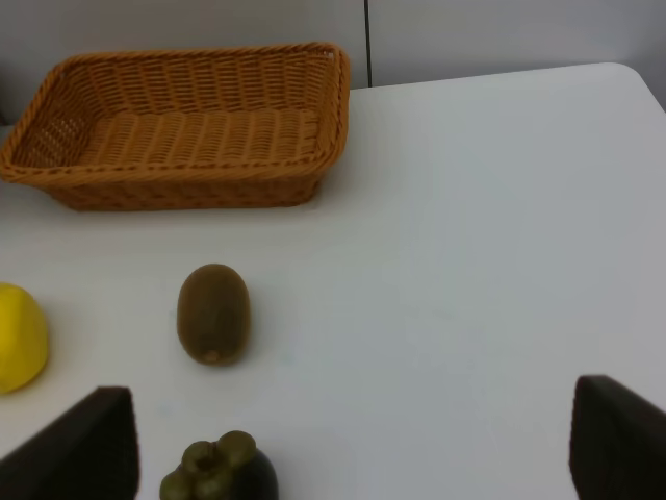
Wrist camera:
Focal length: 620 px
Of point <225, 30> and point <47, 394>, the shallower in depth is point <47, 394>.
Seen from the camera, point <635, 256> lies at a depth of 0.479 meters.
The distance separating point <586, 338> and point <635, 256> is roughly 0.092 meters.
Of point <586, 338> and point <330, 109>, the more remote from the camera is point <330, 109>.
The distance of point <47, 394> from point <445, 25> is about 0.498 meters.
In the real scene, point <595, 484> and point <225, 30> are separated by 0.612 meters, point to point.
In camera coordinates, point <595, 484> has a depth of 0.112 meters.
